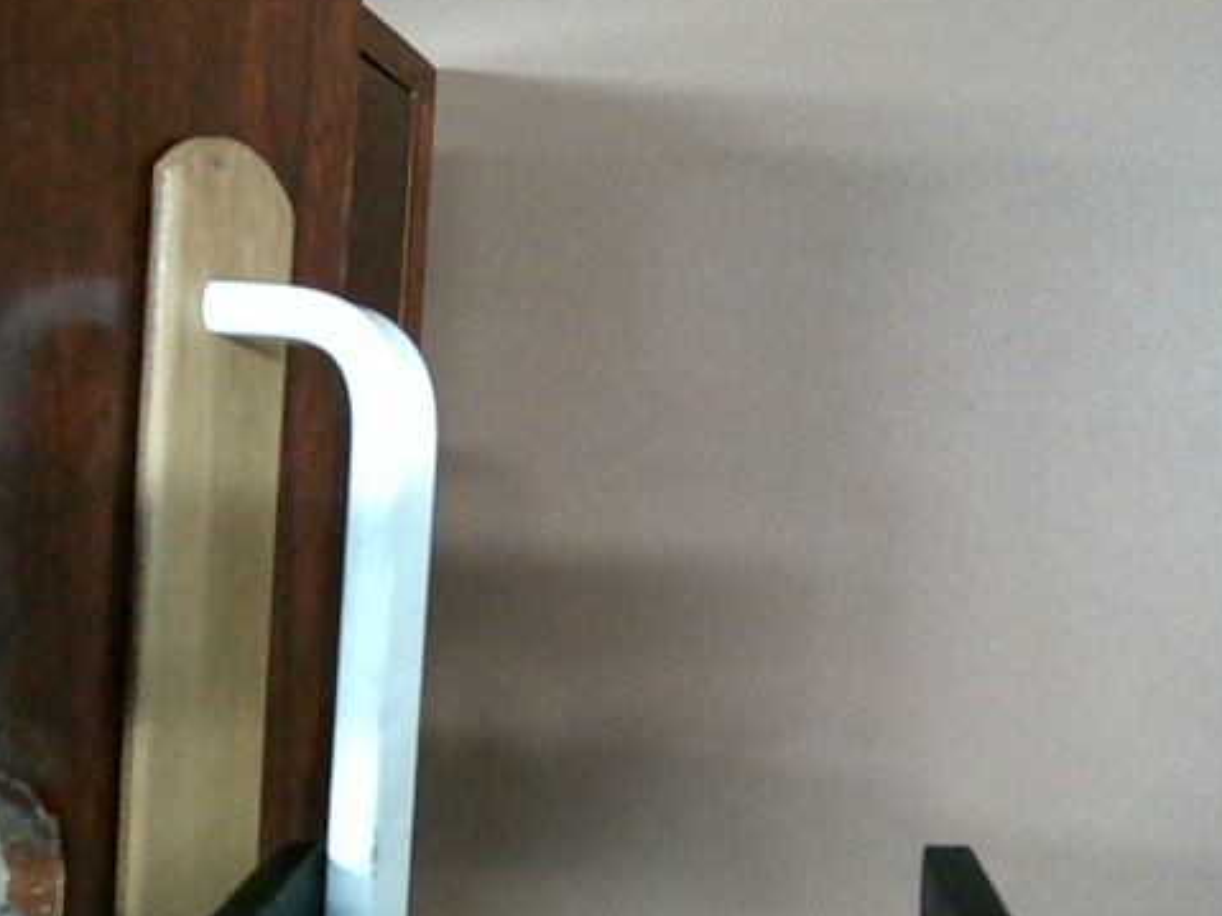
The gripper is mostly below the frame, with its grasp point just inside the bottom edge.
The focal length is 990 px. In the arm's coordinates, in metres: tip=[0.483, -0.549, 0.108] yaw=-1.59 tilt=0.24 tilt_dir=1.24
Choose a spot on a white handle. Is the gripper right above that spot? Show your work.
White handle: pixel (391, 396)
Going straight down, the gripper lands at: (750, 738)
Offset right in the picture ≈ -0.020 m
Offset up in the picture ≈ 0.081 m
Picture right, in the arm's axes = (cos(yaw), sin(yaw)) = (cos(-1.59), sin(-1.59)) = (-0.019, -1.000)
Picture up, in the arm's axes = (-sin(yaw), cos(yaw)) = (1.000, -0.019)
Move = offset right × picture right + offset up × picture up = -0.020 × (-0.019, -1.000) + 0.081 × (1.000, -0.019) = (0.081, 0.018) m
Goal = tip + move = (0.483, -0.549) + (0.081, 0.018) = (0.564, -0.531) m
Distance to move = √(0.081² + 0.018²) = 0.083 m
Lined up (within 0.02 m)? 0.083 ≥ 0.02, so no
